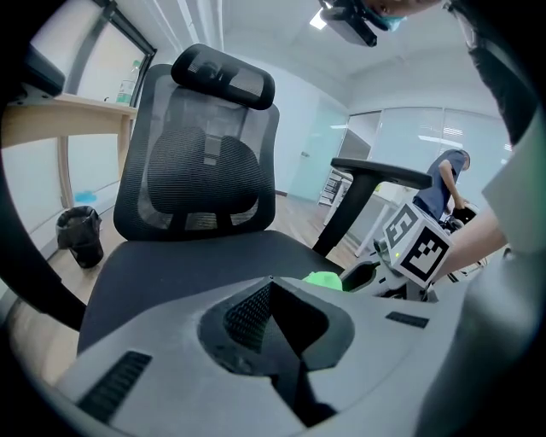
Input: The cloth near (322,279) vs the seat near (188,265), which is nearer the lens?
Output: The cloth.
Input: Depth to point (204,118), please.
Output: 29.8 cm.
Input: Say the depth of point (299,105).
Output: 200.4 cm.
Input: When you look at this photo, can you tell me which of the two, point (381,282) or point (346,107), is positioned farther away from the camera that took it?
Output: Point (346,107).
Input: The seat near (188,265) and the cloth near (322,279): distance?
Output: 24.0 cm.
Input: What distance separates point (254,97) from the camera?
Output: 36.7 cm.
